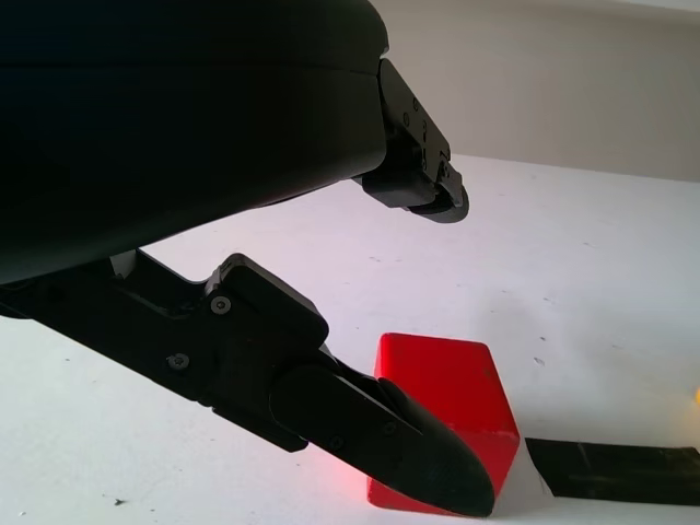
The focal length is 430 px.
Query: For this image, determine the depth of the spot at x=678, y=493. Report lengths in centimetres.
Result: 17 cm
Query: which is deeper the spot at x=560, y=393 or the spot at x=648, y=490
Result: The spot at x=560, y=393
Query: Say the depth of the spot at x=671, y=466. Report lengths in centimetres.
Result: 17 cm
